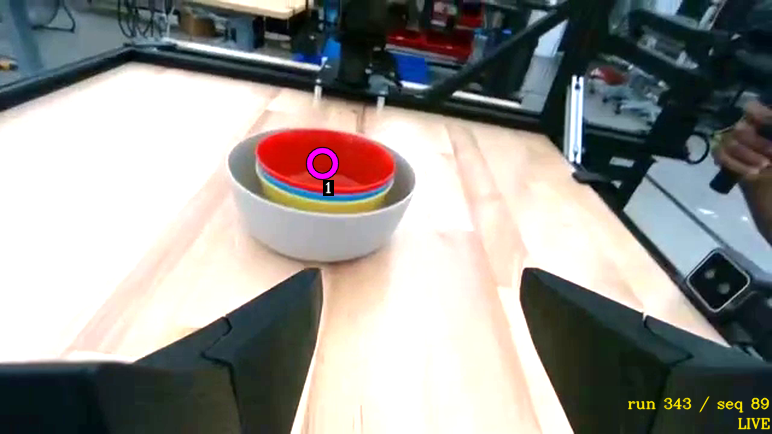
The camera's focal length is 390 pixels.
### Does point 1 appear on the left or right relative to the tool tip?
left

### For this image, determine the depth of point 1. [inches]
14.2 in

